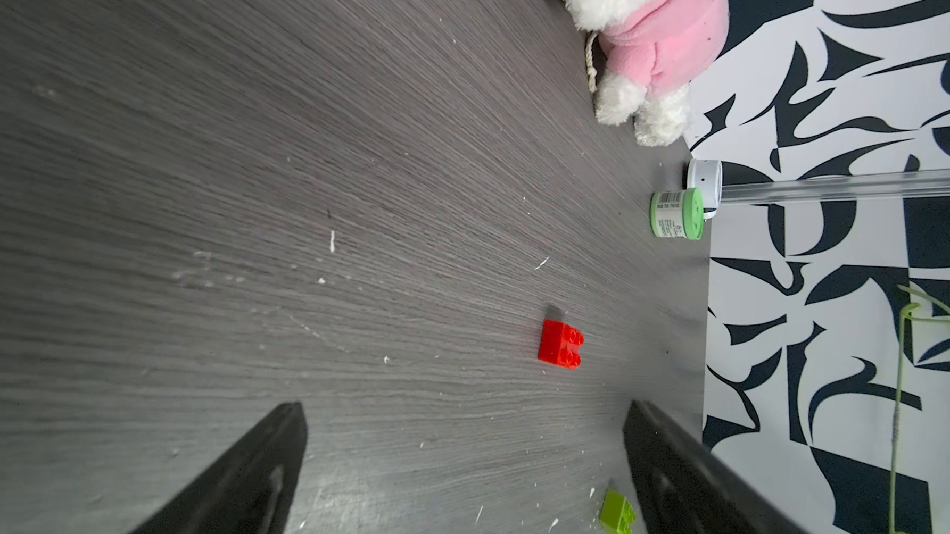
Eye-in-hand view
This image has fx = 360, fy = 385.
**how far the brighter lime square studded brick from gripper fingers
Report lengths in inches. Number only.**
15.8

